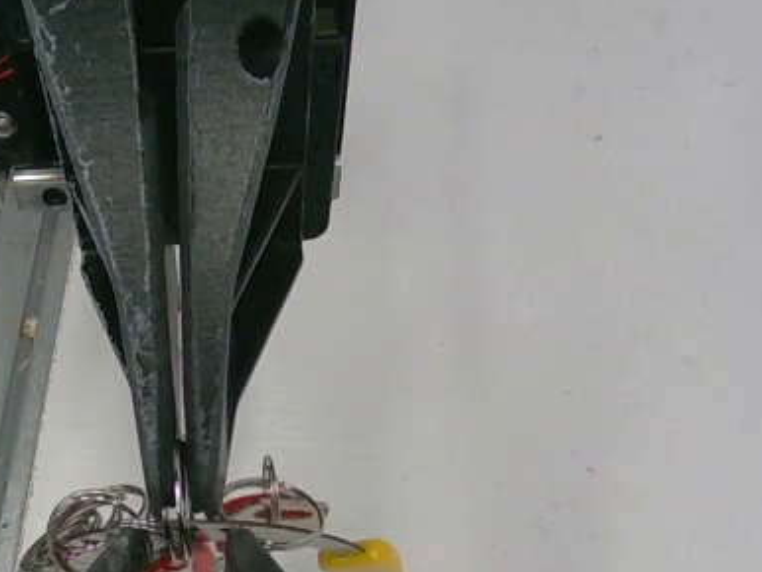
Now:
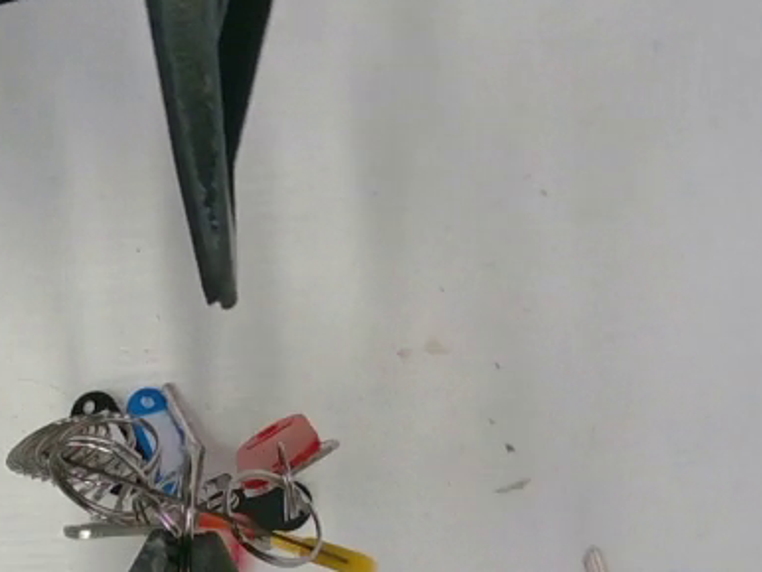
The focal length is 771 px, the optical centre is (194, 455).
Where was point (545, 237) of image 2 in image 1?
[590, 510]
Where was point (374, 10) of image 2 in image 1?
[438, 299]
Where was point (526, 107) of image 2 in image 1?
[570, 394]
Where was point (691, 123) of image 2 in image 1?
[720, 428]
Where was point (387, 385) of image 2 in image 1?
out of view
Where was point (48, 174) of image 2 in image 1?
hidden
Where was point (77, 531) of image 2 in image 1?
out of view
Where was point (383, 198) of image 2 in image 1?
[440, 453]
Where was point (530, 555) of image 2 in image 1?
out of view
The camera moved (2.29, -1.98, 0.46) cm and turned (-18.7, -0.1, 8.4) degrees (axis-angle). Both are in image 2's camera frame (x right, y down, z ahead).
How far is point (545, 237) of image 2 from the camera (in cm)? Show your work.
Match in image 1: (590, 510)
Lens distortion: small
Without the rotation = (590, 510) rotated by (18.7, 0.1, -8.4) degrees = (594, 192)
Disparity in x = 594 − 545 = 49 px
Pixels from centre = 594 − 194 = 400 px
Depth = (focal length × move right − pixels from centre × move ahead) ÷ disparity = (771 × 2.29 − 400 × 0.46) ÷ 49 = (1765.59 − 184) ÷ 49 = 1581.59 ÷ 49 = 32.3 cm
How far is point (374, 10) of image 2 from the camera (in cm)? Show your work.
Match in image 1: (438, 299)
Lens distortion: small
Without the rotation = (438, 299) rotated by (18.7, 0.1, -8.4) degrees = (425, -34)
Disparity in x = 425 − 374 = 51 px
Pixels from centre = 425 − 194 = 231 px
Depth = (focal length × move right − pixels from centre × move ahead) ÷ disparity = (771 × 2.29 − 231 × 0.46) ÷ 51 = (1765.59 − 106.26) ÷ 51 = 1659.33 ÷ 51 = 32.5 cm
